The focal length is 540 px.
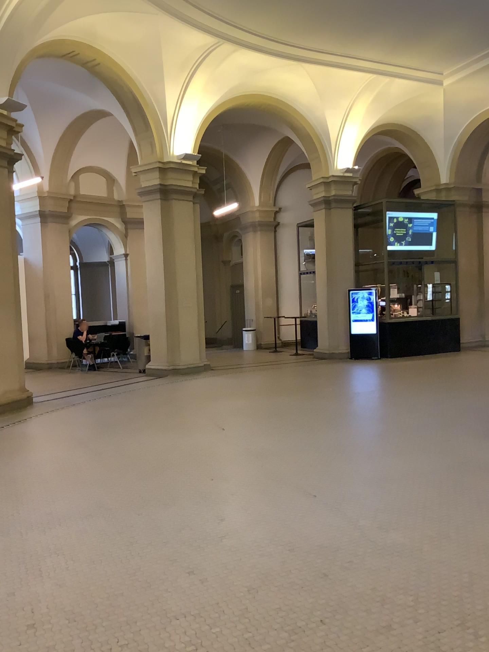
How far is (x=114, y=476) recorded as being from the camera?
196 inches

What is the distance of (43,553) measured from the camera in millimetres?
3521

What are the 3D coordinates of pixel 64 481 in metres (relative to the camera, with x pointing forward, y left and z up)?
(4.88, 1.62, -1.47)

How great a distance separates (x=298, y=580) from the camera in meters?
3.08

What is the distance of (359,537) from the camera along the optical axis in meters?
3.59

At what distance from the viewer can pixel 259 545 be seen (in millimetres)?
3531

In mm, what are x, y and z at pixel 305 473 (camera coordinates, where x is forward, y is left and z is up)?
(4898, -563, -1401)

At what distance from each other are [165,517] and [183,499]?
357 millimetres

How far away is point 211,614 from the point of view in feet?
9.22

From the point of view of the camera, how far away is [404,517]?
12.7 feet

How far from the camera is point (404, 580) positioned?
9.92 ft

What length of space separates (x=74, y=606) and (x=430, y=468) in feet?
10.7

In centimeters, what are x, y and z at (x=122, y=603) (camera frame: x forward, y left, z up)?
(292, 65, -153)

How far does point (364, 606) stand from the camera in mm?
2803
